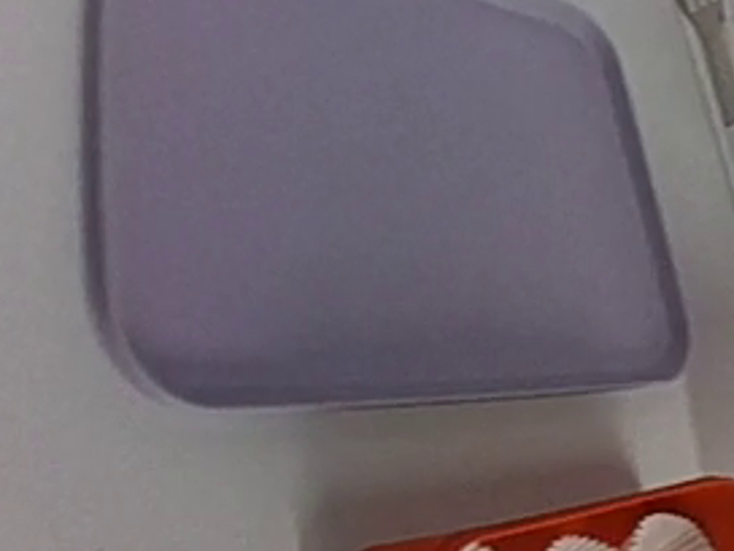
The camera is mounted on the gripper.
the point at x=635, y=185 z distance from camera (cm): 49.2
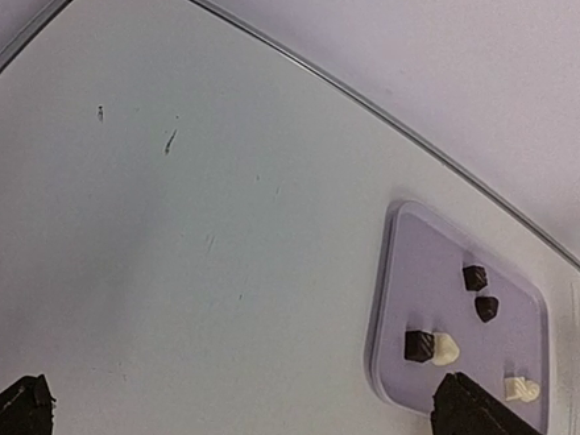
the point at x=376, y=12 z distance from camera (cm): 45.3
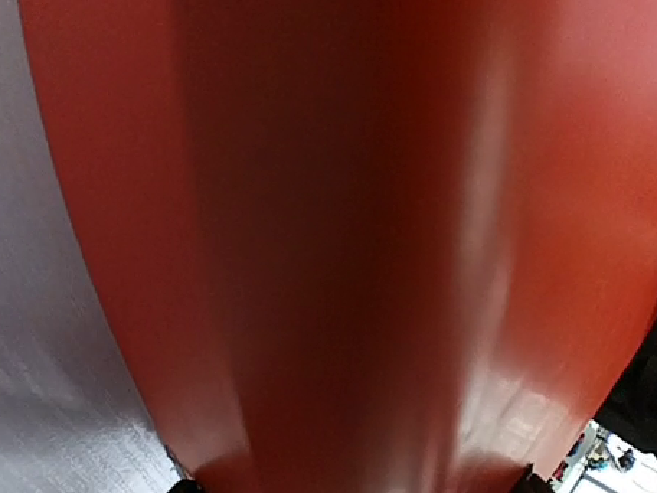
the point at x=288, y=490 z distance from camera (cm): 7.1
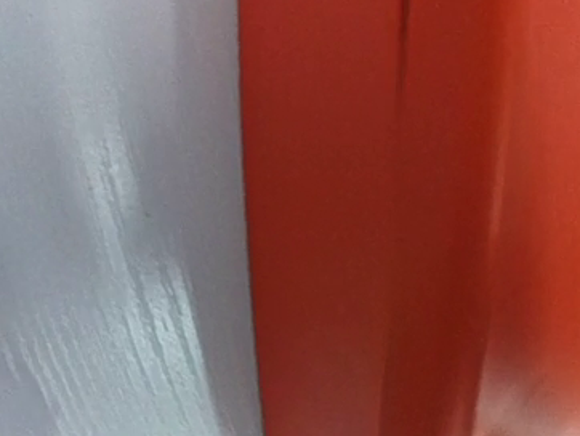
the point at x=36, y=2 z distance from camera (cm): 8.2
